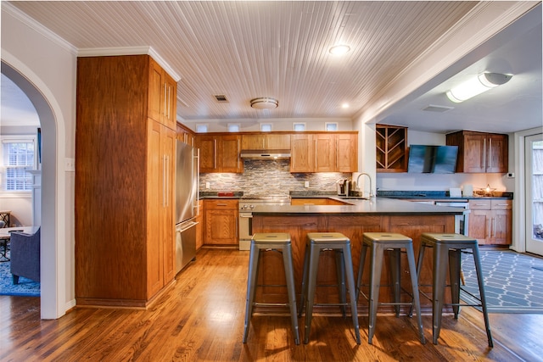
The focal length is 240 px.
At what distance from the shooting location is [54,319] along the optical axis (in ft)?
6.83

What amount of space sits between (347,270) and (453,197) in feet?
13.2

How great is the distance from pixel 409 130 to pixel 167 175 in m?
4.82

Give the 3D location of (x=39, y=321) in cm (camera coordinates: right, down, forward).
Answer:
(-197, 119, 204)

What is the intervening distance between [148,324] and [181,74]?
2624mm

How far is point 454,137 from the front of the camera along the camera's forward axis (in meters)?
4.90

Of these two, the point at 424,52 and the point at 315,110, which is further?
the point at 315,110

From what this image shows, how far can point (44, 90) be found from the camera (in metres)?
2.02

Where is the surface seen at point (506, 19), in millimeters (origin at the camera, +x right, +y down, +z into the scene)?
(1462, -1010, 1501)

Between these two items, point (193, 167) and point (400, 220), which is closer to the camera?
point (400, 220)

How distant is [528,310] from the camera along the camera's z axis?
2.23m

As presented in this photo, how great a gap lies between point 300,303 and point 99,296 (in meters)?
1.90

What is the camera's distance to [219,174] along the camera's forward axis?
5082 mm

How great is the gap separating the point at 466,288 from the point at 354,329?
5.68 feet

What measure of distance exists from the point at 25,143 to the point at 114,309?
17.6ft

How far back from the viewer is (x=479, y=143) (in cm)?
468

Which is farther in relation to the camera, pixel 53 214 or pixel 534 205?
pixel 534 205

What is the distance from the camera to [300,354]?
165 centimetres

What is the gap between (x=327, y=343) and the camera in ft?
5.77

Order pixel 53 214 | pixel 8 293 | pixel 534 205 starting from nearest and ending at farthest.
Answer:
pixel 53 214 → pixel 8 293 → pixel 534 205

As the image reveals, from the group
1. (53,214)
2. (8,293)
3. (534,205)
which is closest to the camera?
(53,214)

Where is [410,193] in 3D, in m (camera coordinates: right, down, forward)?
(2.90, 0.27, 5.03)

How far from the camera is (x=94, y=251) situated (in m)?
2.29
